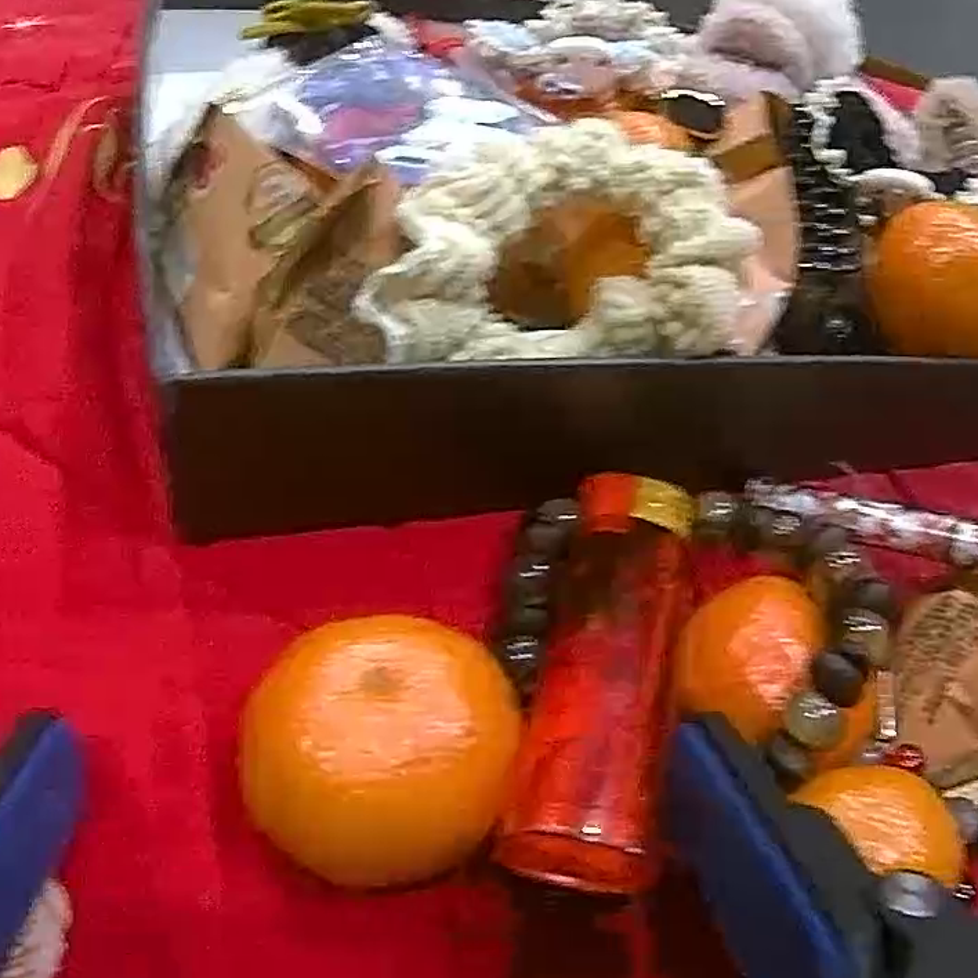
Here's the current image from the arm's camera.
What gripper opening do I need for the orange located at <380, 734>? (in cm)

3.7

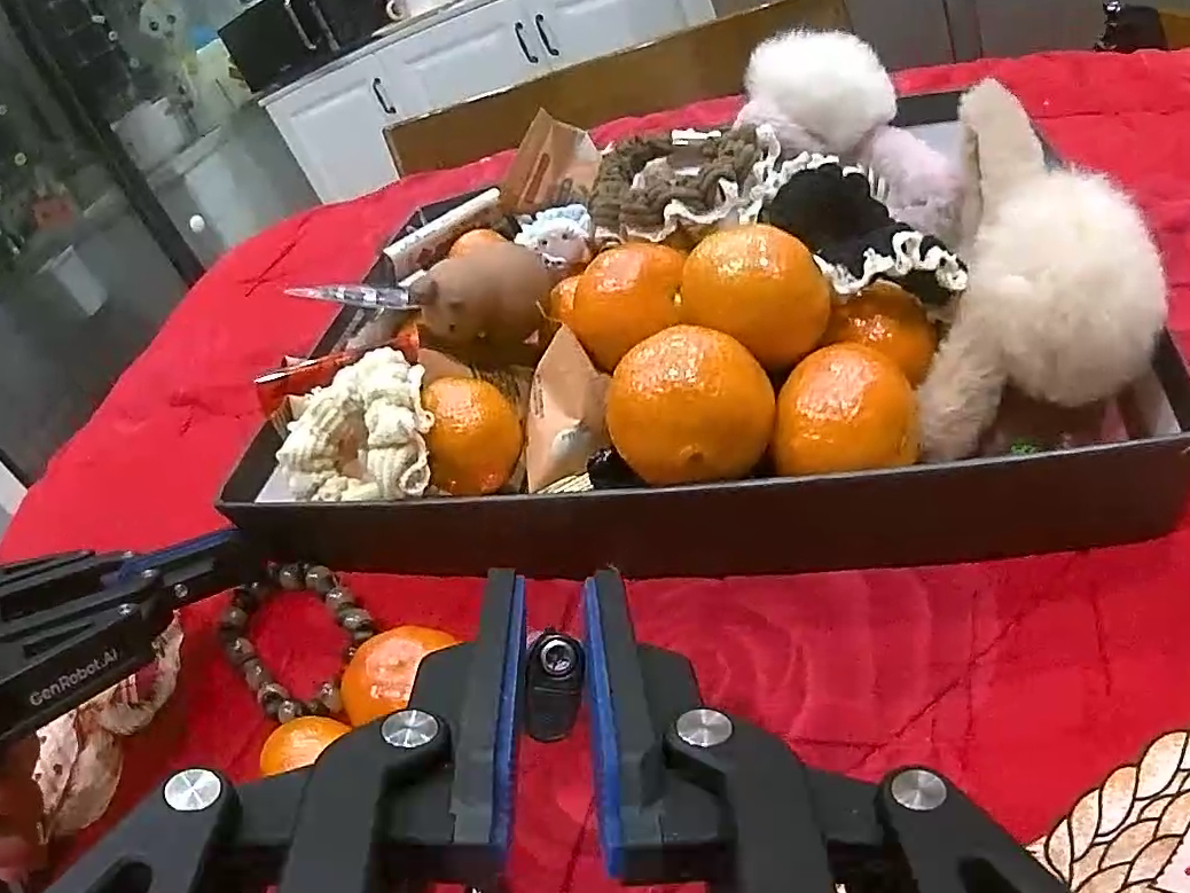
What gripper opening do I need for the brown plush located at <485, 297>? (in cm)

4.2

